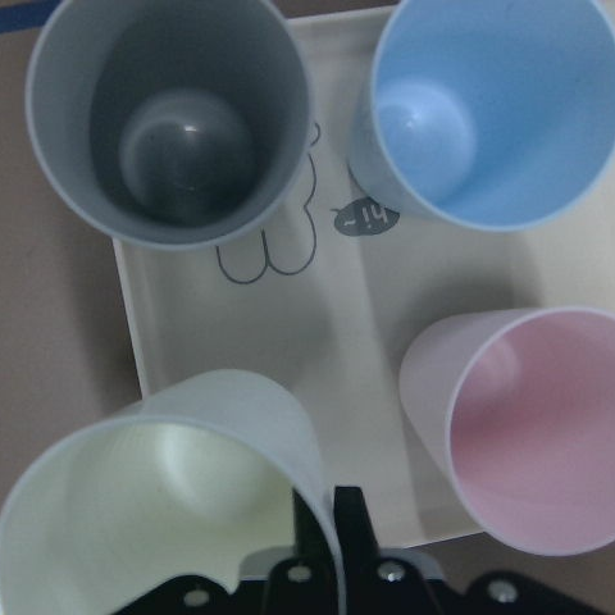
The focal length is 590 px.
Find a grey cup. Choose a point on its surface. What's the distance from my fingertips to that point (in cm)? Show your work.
Where the fingertips would meet: at (327, 522), depth ≈ 16.0 cm
Grey cup: at (168, 122), depth ≈ 23.3 cm
Forward = object depth − fingertip depth = 23.3 − 16.0 = 7.3 cm
Right of the fingertips ≈ -5.7 cm
Down from the fingertips ≈ -13.1 cm
Total distance = √(forward² + right² + down²) = √(7.3² + (-5.7)² + (-13.1)²) = 16.0 cm
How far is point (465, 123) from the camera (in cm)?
24.0
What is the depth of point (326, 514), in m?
0.129
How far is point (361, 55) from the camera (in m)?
0.240
